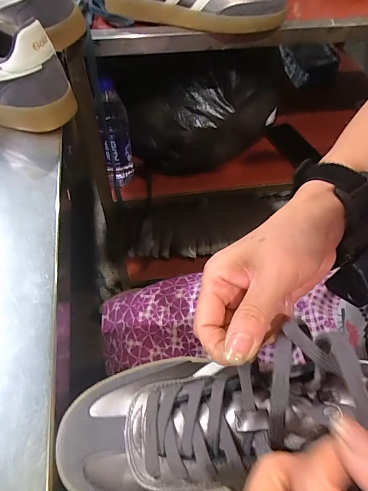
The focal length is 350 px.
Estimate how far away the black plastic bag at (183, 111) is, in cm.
73.3
